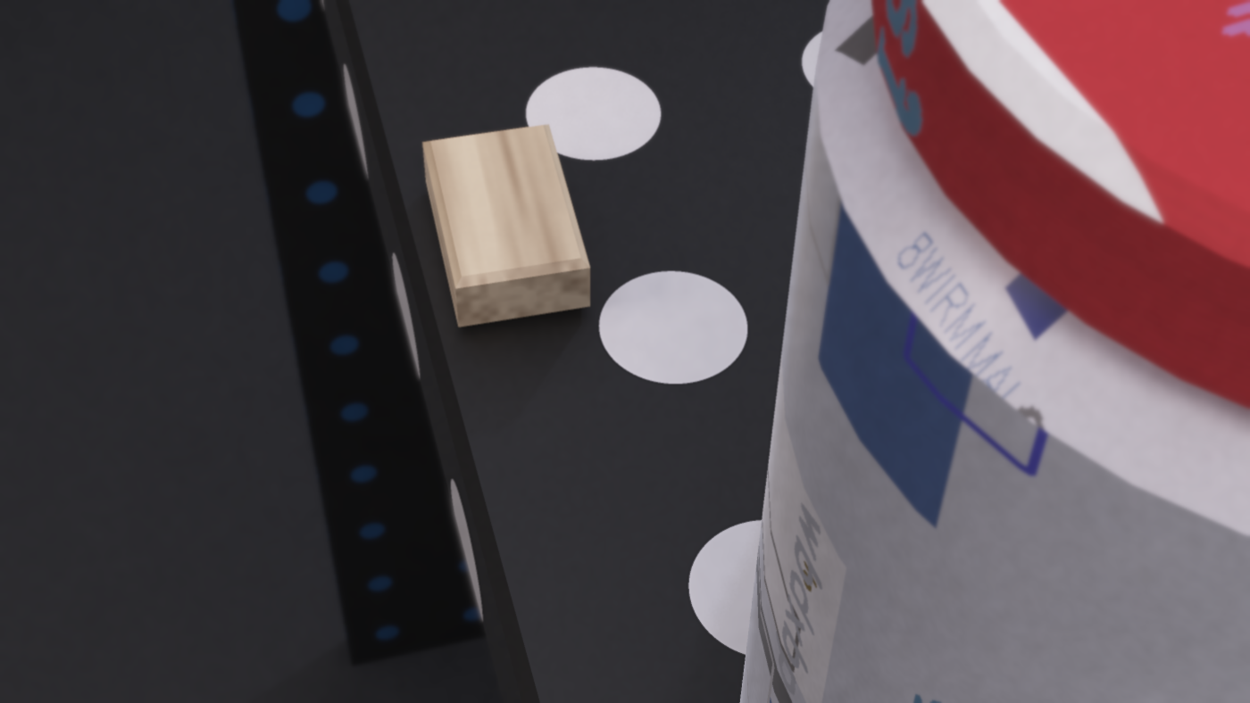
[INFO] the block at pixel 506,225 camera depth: 28.6 centimeters.
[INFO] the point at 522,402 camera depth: 27.9 centimeters.
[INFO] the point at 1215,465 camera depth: 12.0 centimeters.
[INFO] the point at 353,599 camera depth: 113.0 centimeters.
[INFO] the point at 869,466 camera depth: 14.7 centimeters.
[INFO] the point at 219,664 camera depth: 118.5 centimeters.
